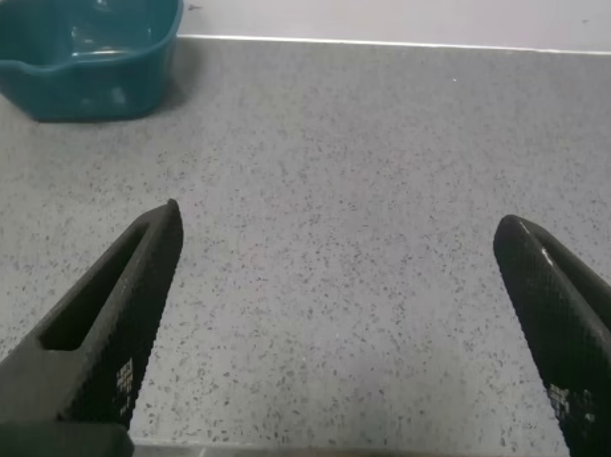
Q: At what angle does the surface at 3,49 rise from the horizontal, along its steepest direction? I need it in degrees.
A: 72
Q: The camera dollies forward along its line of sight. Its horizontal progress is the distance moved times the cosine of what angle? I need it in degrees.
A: 46
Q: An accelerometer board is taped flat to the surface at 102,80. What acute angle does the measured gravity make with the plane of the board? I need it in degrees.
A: 18
